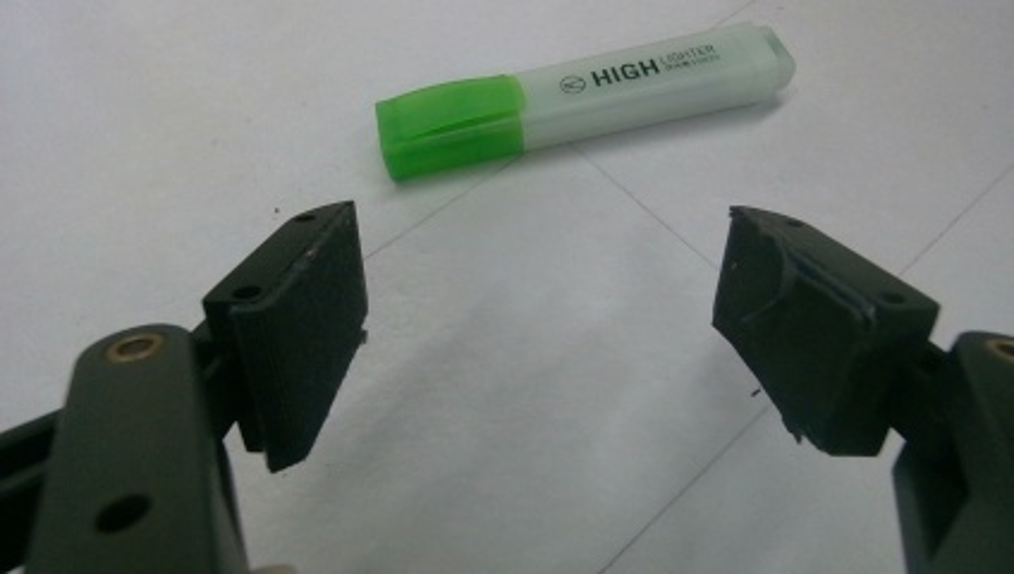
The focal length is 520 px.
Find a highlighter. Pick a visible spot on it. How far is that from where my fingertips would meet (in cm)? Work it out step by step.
Where the fingertips would meet: pixel (530, 264), depth ~ 10.8 cm
Highlighter: pixel (462, 123), depth ~ 14.1 cm
Ahead = object depth - fingertip depth = 14.1 - 10.8 = 3.3 cm
Right of the fingertips ~ -1.7 cm
Down from the fingertips ~ -4.0 cm
Total distance = sqrt(ahead**2 + right**2 + down**2) = sqrt(3.3**2 + (-1.7)**2 + (-4.0)**2) = 5.5 cm
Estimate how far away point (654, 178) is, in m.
0.147
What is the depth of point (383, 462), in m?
0.115
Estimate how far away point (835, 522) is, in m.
0.105
